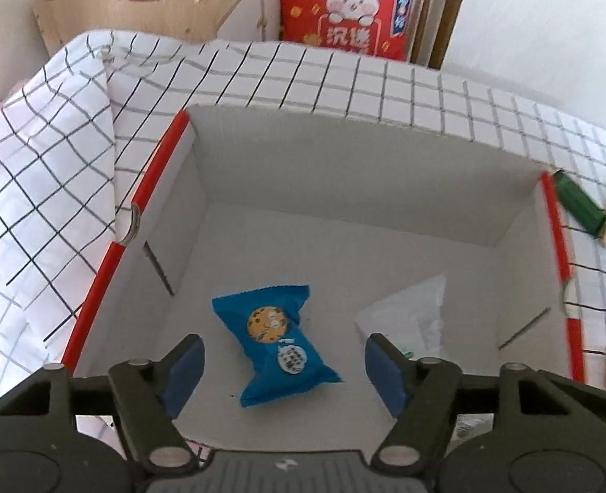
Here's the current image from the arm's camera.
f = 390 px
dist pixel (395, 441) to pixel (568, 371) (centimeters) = 17.8
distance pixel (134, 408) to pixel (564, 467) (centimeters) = 8.5
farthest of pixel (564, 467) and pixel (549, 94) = pixel (549, 94)
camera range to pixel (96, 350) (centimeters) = 18.4
